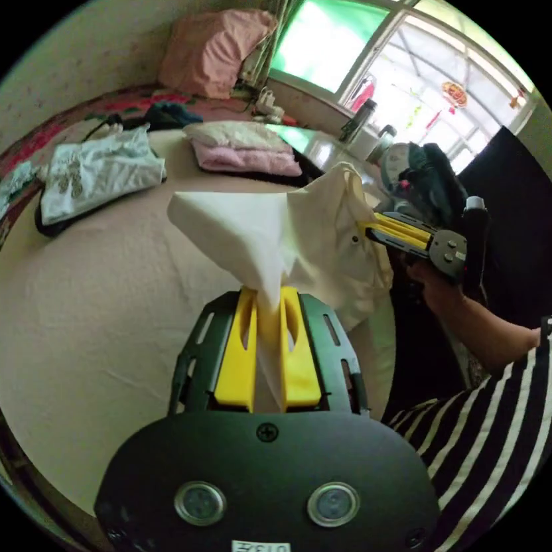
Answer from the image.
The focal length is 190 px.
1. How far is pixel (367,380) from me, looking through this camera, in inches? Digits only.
12.4
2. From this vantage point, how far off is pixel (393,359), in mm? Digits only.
365
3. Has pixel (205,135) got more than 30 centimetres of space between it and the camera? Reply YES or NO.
YES
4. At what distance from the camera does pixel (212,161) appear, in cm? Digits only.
38.5
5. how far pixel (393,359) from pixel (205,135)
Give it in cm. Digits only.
70.8
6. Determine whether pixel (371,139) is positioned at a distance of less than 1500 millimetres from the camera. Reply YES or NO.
YES
